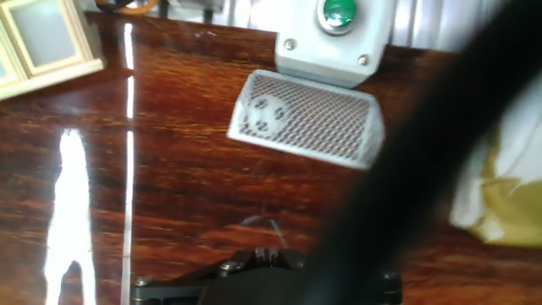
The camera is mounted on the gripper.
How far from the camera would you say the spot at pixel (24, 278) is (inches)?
In camera coordinates, the spot at pixel (24, 278) has a depth of 13.6in.
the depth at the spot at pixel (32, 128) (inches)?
The spot at pixel (32, 128) sits 13.4in from the camera.
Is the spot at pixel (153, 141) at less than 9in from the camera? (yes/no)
No.
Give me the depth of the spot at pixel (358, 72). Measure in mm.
In this image, the depth of the spot at pixel (358, 72) is roughly 265mm.
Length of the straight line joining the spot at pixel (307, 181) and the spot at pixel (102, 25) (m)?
The vector from the spot at pixel (307, 181) to the spot at pixel (102, 25) has a length of 0.226m.
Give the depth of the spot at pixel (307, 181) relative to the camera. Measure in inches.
The estimated depth of the spot at pixel (307, 181) from the camera is 13.4in.
